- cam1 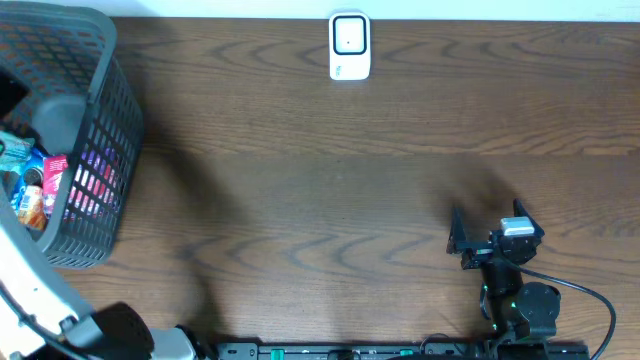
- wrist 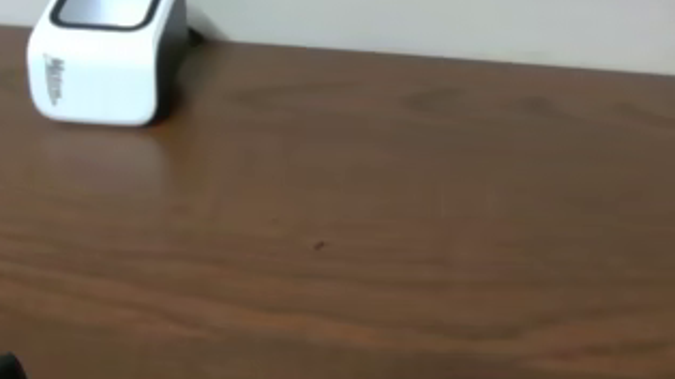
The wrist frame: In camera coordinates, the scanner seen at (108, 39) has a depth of 0.46 m.
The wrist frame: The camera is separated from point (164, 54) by 0.48 m.
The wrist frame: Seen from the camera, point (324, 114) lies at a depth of 0.51 m.
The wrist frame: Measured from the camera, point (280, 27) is 0.60 m away.
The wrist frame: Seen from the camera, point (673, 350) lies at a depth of 0.32 m.
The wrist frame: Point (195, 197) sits 0.42 m from the camera.
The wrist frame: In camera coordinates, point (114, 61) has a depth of 0.46 m.
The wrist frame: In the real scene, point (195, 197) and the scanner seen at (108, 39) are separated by 0.13 m, point to point.
